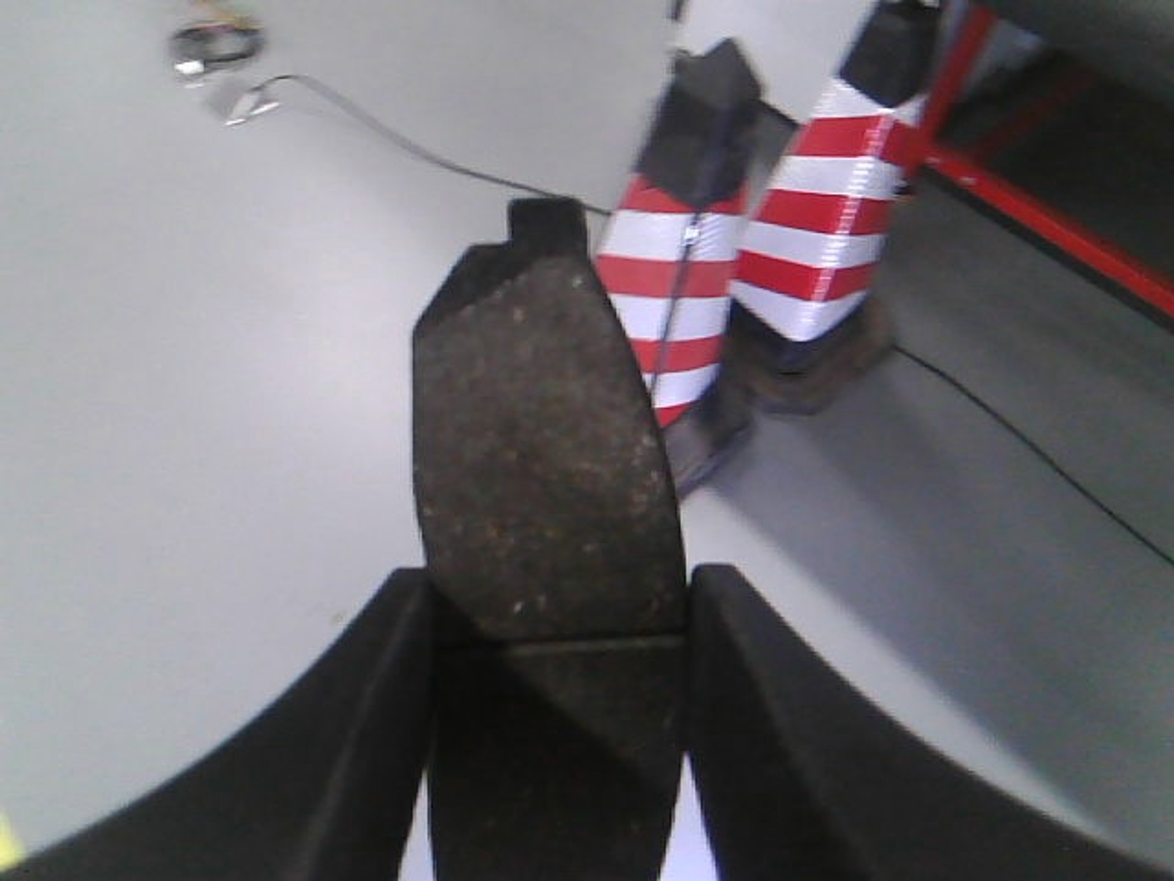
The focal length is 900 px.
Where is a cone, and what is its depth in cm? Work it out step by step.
Location: (804, 334)
Edges: (796, 410), (848, 58)
Size in the image = √((848 - 796)² + (410 - 58)²) = 356 px
True size ≈ 56.5 cm
Distance from the camera = focal length × true size / size in the image = 900 × 56.5 / 356 = 142.8 cm
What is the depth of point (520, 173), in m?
1.85
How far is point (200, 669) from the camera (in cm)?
116.9
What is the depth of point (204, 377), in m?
1.45
